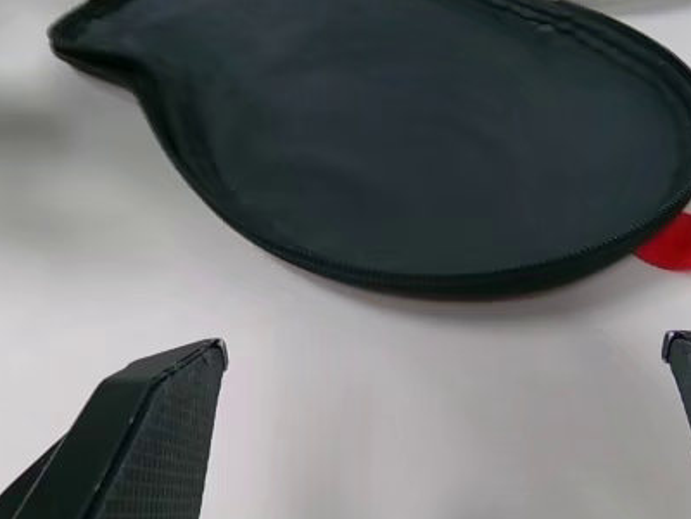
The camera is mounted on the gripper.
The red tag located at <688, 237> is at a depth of 20 centimeters.
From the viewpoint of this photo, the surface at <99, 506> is 6 centimeters away.
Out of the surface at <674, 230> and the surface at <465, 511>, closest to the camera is the surface at <465, 511>.
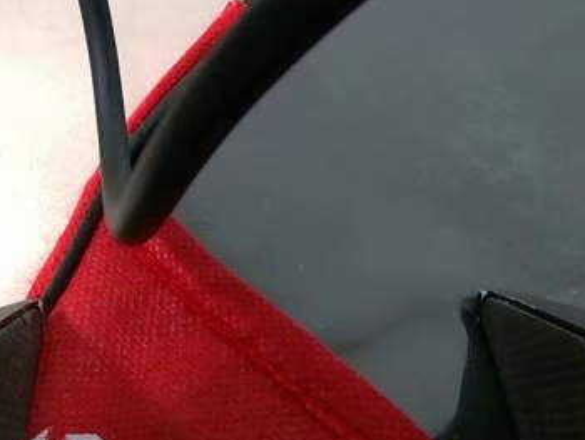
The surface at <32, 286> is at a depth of 11 centimeters.
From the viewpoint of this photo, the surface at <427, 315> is 11 centimeters away.
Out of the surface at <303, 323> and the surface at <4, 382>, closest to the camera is the surface at <4, 382>.
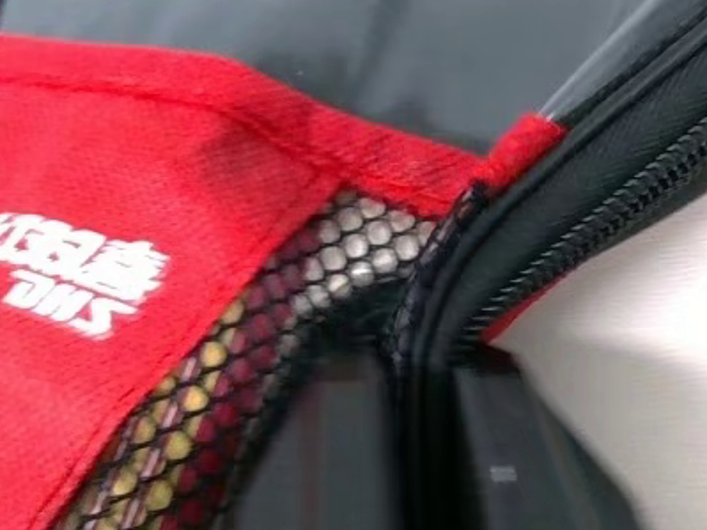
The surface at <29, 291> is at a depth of 10 centimeters.
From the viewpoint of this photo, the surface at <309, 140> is 10 centimeters away.
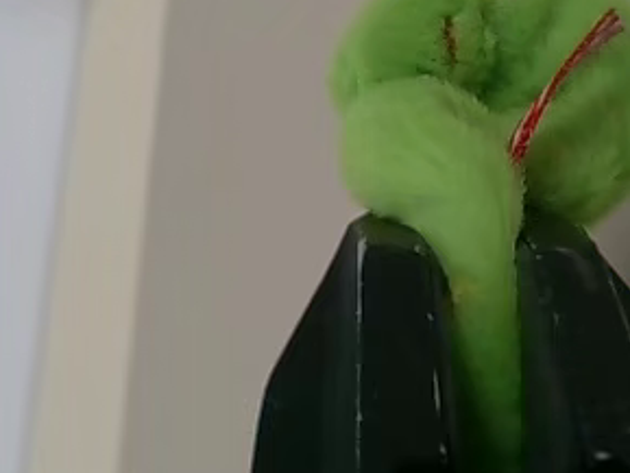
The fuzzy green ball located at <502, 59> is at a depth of 9 centimeters.
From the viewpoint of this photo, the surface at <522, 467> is 7 centimeters away.
